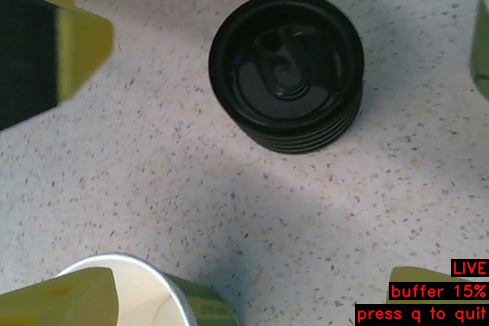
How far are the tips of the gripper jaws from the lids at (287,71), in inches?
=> 7.6 in
